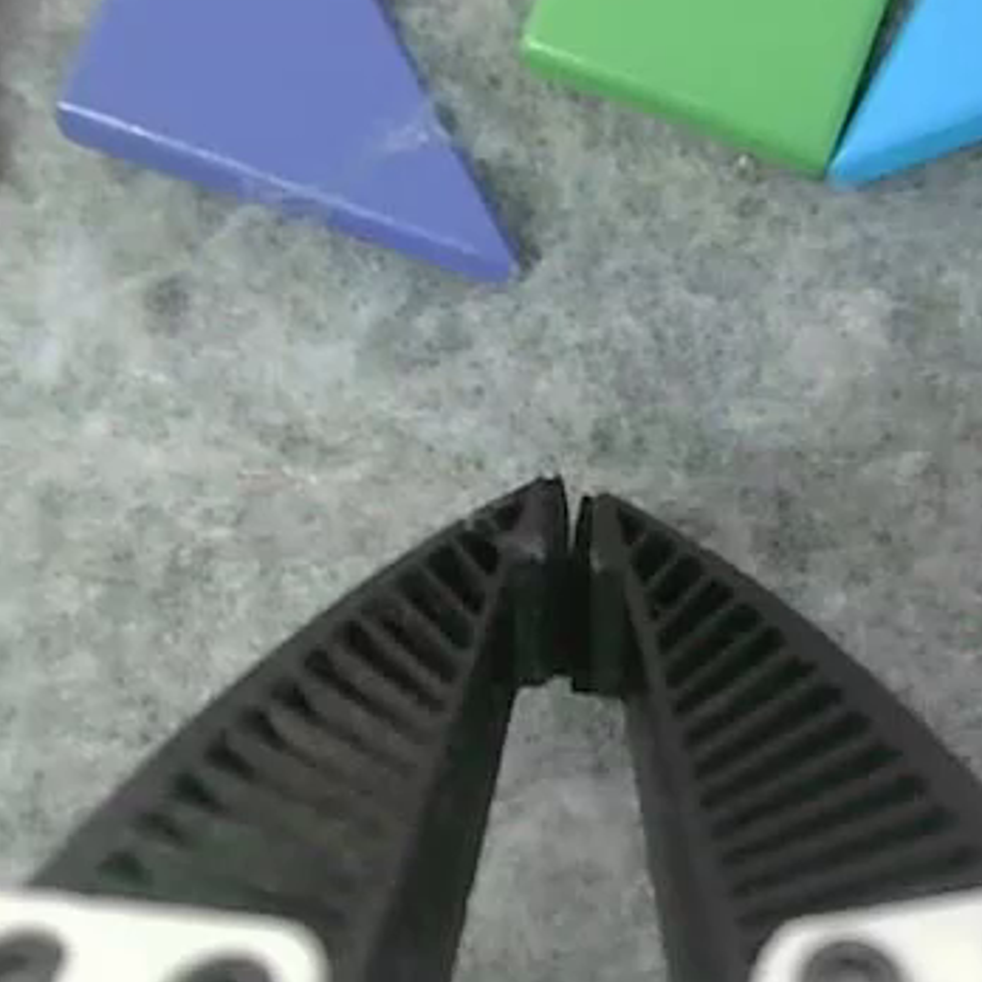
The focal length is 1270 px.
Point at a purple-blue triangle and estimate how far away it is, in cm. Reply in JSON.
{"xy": [277, 49], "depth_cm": 13.0}
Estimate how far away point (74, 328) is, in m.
0.13
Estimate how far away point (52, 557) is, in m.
0.13
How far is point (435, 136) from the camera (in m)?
0.13
